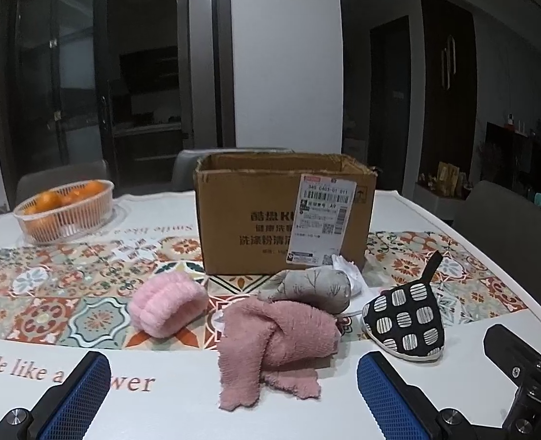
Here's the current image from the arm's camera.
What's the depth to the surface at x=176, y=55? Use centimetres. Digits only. 306.3
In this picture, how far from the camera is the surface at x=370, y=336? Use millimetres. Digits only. 298
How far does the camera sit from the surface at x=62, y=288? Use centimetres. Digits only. 36.1
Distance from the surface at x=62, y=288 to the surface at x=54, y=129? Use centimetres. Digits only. 163.2
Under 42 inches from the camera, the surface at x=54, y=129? no
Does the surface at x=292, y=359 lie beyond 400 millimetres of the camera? no
